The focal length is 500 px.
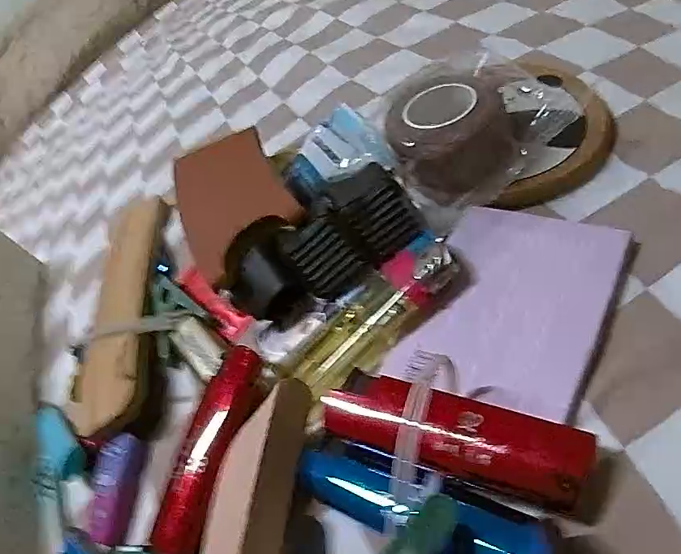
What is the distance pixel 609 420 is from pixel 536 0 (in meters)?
0.283

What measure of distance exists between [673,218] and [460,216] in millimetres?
79

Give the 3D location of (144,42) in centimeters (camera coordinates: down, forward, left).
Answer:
(-38.5, 69.6, 31.8)

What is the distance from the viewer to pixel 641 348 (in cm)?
12.7

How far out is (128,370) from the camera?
8.18 inches

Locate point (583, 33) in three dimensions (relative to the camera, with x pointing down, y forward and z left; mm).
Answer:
(-147, 238, -125)

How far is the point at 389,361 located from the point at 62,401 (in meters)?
0.215

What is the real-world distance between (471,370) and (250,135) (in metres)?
0.157

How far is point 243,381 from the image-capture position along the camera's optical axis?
17.5cm

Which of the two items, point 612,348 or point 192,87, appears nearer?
point 612,348

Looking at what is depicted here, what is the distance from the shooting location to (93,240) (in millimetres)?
360

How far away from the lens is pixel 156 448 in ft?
0.666

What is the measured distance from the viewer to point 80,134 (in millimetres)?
568

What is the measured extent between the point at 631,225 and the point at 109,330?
0.235 meters

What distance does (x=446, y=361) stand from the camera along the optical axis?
153mm

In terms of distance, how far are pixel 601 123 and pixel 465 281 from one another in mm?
94

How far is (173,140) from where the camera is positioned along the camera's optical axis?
38.8 centimetres

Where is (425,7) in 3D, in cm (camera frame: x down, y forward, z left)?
(-20.2, 32.9, -5.1)

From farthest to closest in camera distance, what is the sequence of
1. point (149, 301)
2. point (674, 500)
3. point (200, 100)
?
point (200, 100) > point (149, 301) > point (674, 500)

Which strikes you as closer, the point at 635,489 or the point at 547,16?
the point at 635,489

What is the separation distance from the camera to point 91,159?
481mm

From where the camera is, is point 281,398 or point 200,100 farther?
point 200,100

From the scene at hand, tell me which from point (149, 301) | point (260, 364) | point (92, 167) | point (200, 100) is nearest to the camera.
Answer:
point (260, 364)
